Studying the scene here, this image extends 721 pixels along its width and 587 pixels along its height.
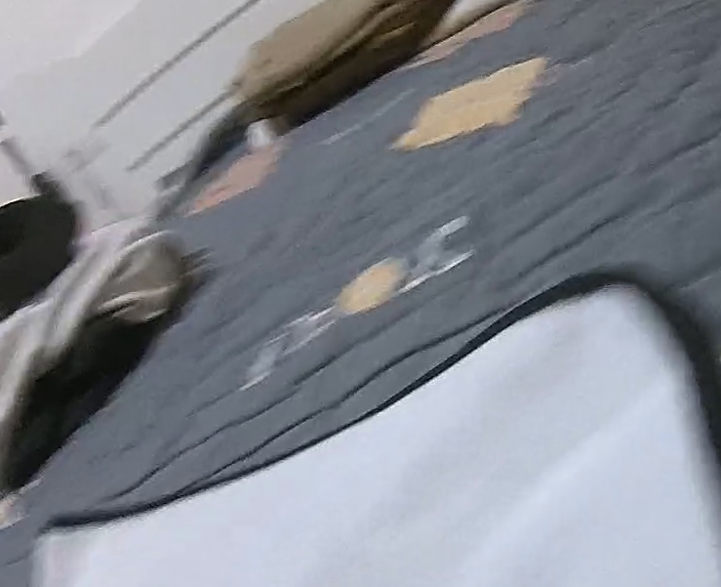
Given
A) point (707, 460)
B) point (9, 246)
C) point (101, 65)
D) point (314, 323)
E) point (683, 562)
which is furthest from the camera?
point (101, 65)

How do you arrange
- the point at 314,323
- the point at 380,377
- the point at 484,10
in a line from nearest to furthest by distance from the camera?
the point at 380,377 → the point at 314,323 → the point at 484,10

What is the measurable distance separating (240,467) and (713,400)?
0.33 m

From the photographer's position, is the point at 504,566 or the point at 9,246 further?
the point at 9,246

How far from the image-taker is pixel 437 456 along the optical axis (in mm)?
336

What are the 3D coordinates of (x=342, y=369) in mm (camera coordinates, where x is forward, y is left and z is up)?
(505, 12, -53)

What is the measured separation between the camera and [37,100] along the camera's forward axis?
2.00m

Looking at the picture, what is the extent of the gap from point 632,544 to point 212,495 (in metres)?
0.29

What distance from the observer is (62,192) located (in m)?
2.15

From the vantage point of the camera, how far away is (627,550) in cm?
22.6

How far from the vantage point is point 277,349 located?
609 millimetres

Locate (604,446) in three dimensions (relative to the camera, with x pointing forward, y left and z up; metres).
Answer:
(0.275, -0.097, -0.060)

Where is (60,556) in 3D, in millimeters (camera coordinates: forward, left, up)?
(479, 226, -181)

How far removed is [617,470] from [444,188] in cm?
46.1

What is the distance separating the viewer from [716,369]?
0.28 meters

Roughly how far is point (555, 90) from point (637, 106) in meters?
0.19

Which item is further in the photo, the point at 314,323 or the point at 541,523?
the point at 314,323

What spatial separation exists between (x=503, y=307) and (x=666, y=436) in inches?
7.68

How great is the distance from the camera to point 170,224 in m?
1.61

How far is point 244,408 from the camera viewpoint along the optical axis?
1.810 feet

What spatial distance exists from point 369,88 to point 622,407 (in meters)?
1.22

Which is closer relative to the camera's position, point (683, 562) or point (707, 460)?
point (683, 562)

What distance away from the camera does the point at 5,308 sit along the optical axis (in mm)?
859
